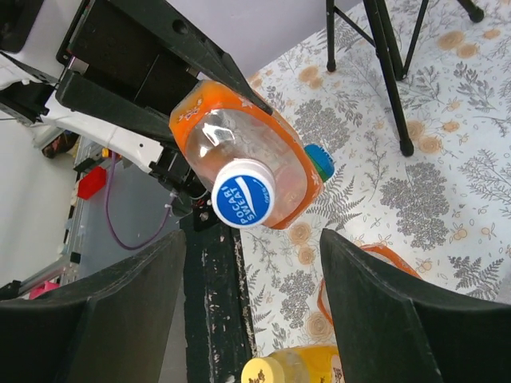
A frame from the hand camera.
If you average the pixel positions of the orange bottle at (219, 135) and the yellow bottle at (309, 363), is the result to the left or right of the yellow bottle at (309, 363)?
Left.
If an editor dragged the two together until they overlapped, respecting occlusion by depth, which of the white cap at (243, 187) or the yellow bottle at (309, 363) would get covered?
The yellow bottle.
